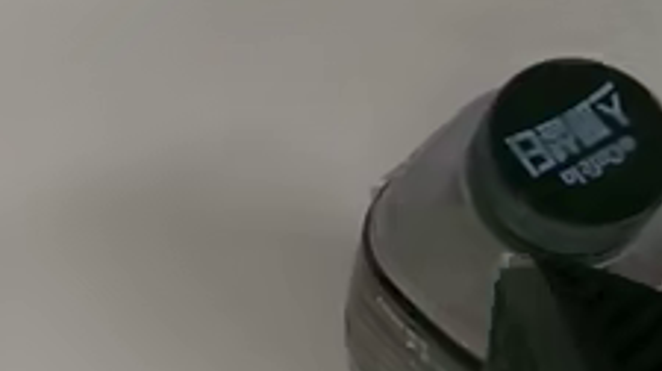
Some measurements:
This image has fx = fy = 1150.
gripper aperture needed for the black cap located at (575,145)? A rough figure will do. Say it as you would aloud. Four centimetres.
What's the z-distance of the black cap located at (575,145) from the camera? A rough figure will do. Say it as you would aloud. Twenty-three centimetres.
